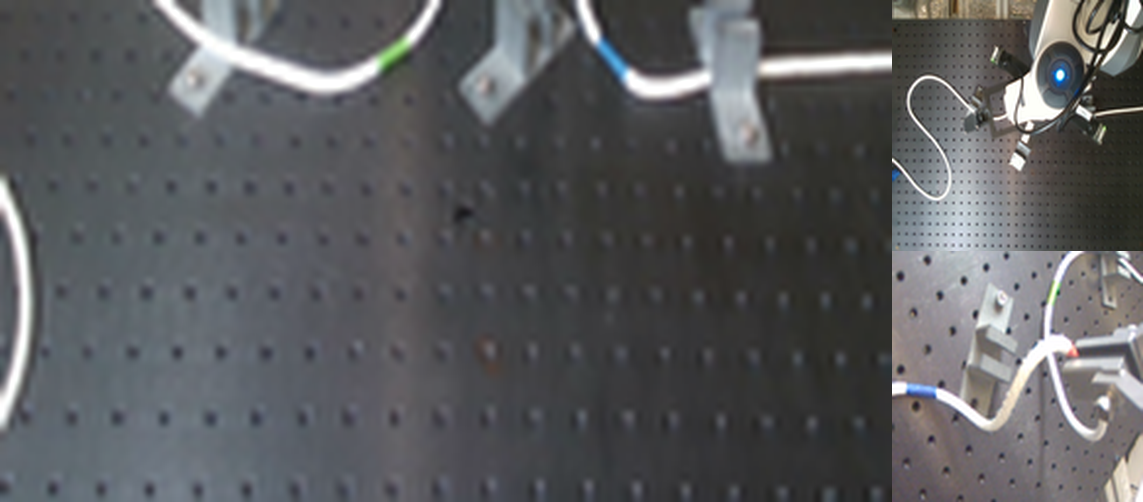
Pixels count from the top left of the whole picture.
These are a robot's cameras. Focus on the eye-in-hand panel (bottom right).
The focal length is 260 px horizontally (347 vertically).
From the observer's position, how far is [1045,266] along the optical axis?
0.26 meters

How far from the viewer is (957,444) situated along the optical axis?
21.3 cm

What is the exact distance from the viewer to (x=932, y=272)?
0.20m

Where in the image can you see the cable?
[1008, 407]

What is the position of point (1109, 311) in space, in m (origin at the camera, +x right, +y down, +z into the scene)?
(0.125, -0.066, 0.331)

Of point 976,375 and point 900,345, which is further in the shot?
point 976,375

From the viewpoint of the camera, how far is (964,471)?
0.22 m

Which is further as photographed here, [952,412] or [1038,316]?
[1038,316]

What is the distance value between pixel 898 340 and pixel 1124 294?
312mm

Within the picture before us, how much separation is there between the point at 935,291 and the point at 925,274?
14 mm

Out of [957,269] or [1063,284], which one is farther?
[1063,284]

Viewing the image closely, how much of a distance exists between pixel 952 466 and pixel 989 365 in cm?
7.3

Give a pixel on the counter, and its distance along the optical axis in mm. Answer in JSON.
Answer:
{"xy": [935, 284], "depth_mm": 198}

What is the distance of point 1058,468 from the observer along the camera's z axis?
0.28m

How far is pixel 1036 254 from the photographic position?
0.840 feet

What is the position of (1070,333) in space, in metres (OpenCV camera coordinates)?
(0.060, -0.036, 0.287)

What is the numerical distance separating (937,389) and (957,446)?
1.63 inches

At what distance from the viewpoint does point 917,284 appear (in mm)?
190

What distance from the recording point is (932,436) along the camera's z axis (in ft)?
0.70
